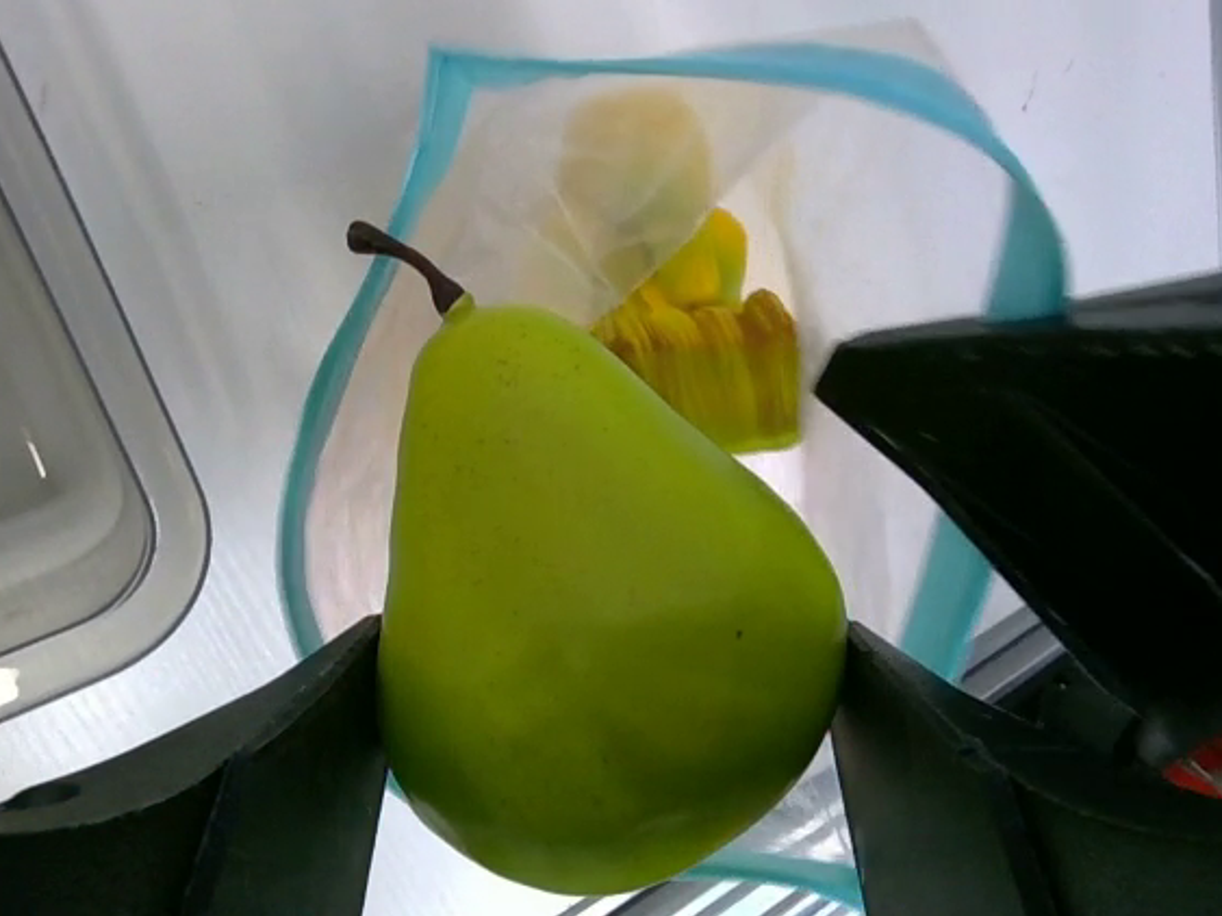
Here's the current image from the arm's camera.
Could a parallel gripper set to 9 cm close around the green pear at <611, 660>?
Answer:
Yes
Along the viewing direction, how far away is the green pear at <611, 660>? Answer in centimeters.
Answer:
Looks like 11.4 cm.
